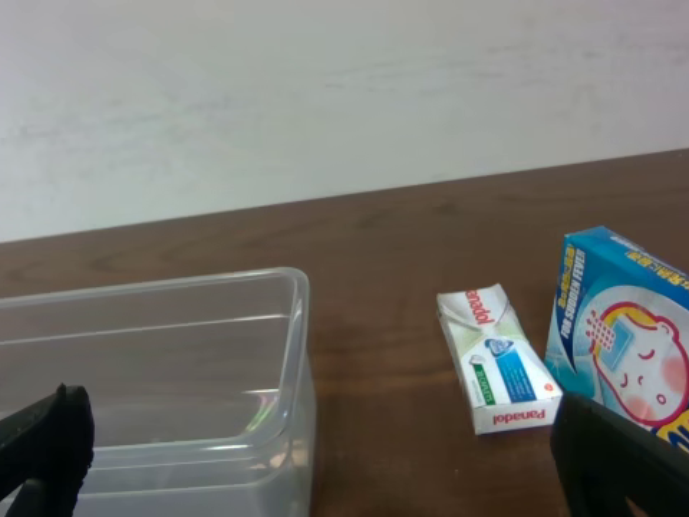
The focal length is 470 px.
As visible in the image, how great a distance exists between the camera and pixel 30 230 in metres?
0.672

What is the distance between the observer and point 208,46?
0.535 meters

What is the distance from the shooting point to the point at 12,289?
0.501 meters

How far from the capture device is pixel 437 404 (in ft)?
0.975

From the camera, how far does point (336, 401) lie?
0.309 m

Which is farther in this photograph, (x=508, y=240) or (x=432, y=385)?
(x=508, y=240)

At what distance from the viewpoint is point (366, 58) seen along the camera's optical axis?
539 millimetres

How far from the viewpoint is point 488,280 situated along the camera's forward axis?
0.400 metres

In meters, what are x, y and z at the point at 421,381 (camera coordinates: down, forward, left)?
(0.082, 0.315, -0.051)

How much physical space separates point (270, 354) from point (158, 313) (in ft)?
0.258

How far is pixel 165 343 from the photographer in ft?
1.024

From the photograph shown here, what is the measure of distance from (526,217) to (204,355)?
34.3 centimetres

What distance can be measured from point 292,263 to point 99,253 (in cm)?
25.4

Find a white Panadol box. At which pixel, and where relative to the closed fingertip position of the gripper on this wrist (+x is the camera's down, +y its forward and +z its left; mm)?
(497, 361), offset (27, 187, -96)

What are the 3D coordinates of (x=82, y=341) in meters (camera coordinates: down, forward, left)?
(0.057, 0.313, 0.182)

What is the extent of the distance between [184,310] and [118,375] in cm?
8.0

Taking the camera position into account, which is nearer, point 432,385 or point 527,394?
point 527,394

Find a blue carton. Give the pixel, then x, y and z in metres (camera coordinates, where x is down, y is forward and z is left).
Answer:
(671, 358), at (0.045, 0.217, -0.148)

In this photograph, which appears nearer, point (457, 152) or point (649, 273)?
point (649, 273)
